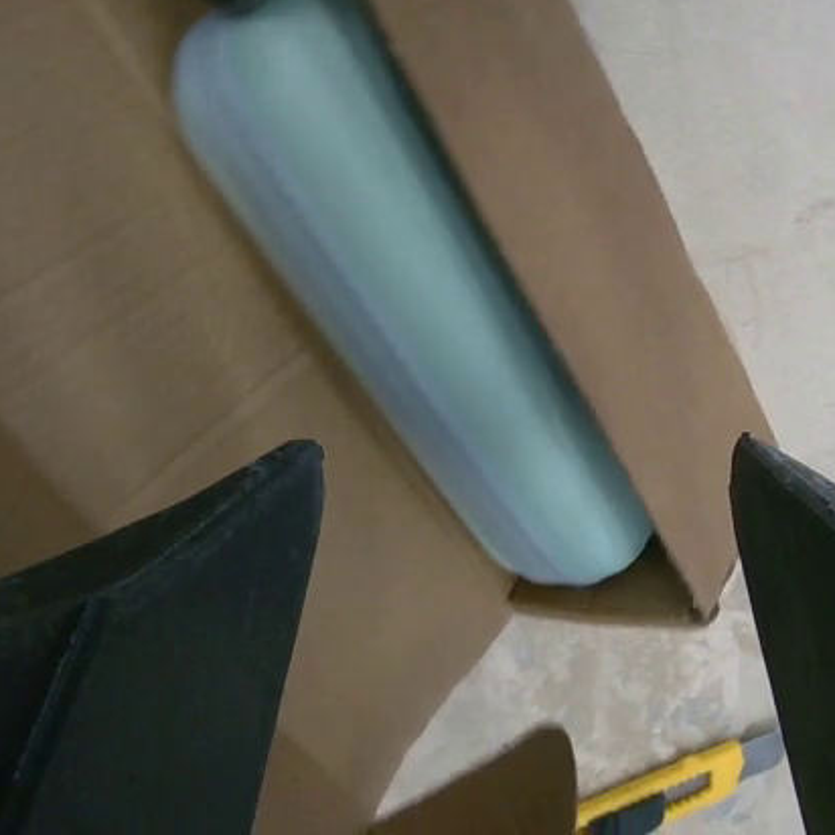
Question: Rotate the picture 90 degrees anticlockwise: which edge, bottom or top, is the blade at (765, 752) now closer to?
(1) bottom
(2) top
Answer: (2) top

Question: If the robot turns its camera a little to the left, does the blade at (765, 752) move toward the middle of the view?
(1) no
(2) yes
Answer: (1) no

